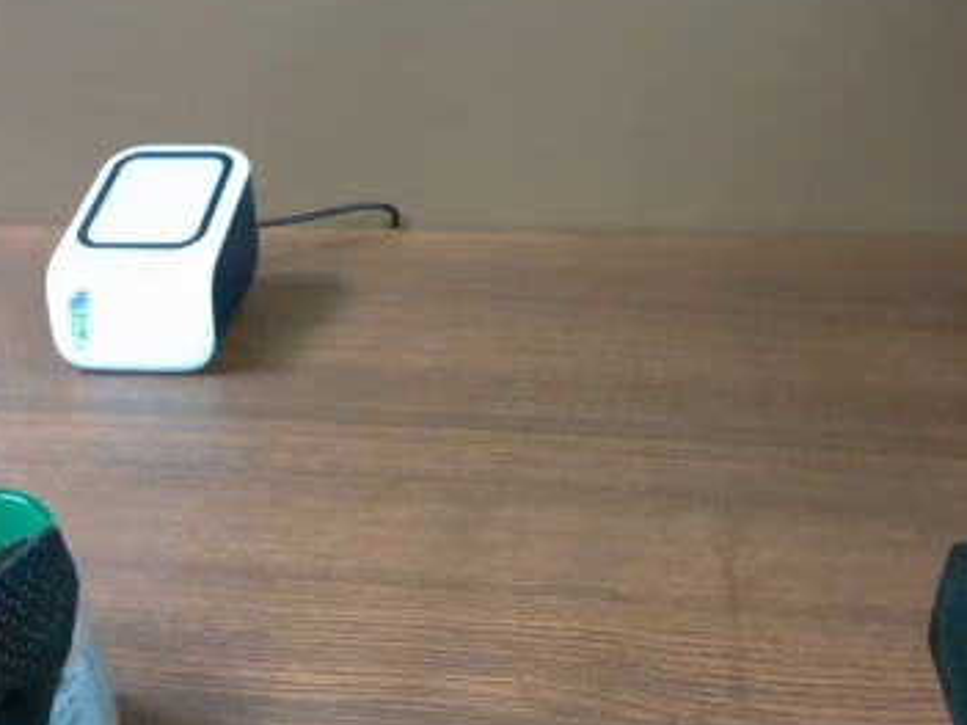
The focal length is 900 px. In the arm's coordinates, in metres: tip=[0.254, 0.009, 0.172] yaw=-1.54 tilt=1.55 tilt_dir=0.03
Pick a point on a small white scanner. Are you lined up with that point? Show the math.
Small white scanner: at (155, 257)
Spot straight below the gripper: below the picture
Gap right in the picture ≈ -0.184 m
Gap up in the picture ≈ 0.349 m
Picture right, in the arm's axes = (cos(yaw), sin(yaw)) = (cos(-1.54), sin(-1.54)) = (0.031, -1.000)
Picture up, in the arm's axes = (-sin(yaw), cos(yaw)) = (1.000, 0.031)
Move = gap right * picture right + gap up * picture up = -0.184 * (0.031, -1.000) + 0.349 * (1.000, 0.031) = (0.343, 0.195) m
Goal = tip + move = (0.254, 0.009) + (0.343, 0.195) = (0.597, 0.204) m
Length of the move = sqrt(0.343^2 + 0.195^2) = 0.395 m
Lined up (within 0.02 m)? 0.395 >= 0.02, so no
